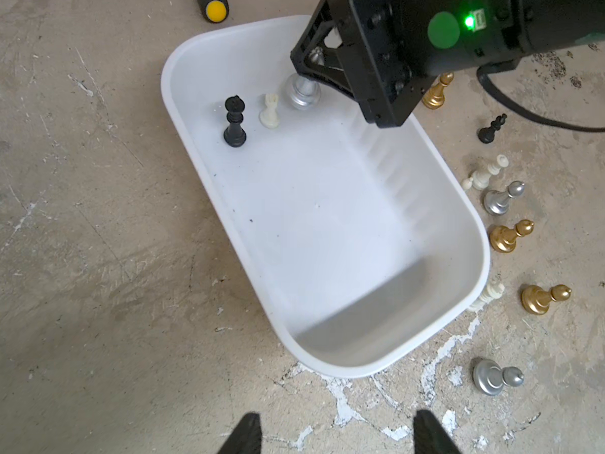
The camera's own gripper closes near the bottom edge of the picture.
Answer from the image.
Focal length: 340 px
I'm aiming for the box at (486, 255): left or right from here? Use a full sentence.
Measured against the claw, the box lies right.
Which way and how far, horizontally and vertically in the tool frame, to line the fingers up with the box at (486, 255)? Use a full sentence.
Move the gripper 10.1 cm to the right and 3.0 cm down.
